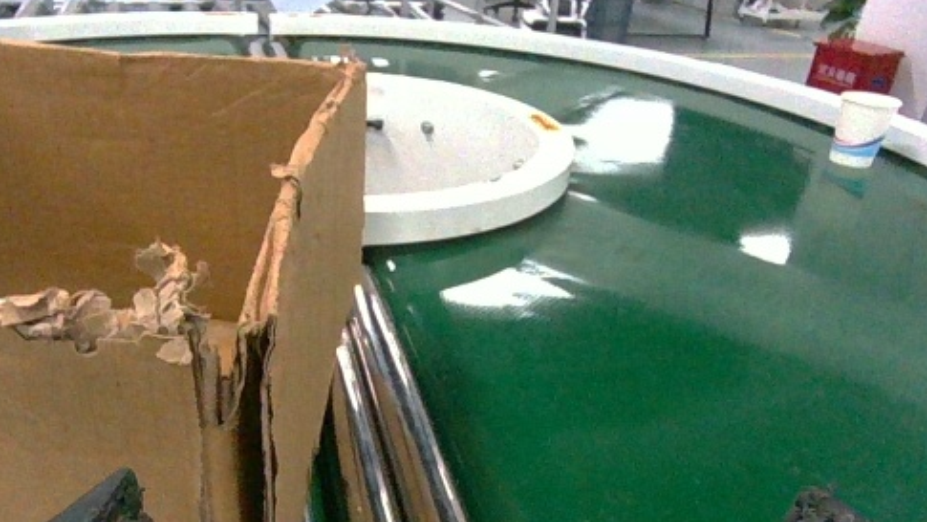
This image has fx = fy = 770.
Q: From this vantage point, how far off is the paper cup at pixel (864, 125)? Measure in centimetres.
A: 98.2 centimetres or so.
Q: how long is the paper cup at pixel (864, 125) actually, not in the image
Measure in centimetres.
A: My estimate is 10.0 centimetres.
